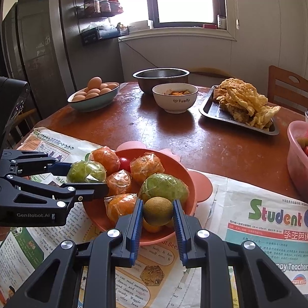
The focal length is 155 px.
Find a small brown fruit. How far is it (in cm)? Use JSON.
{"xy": [158, 210], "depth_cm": 11.5}
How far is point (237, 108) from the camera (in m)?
0.327
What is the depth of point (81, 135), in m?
0.338
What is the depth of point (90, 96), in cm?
40.4
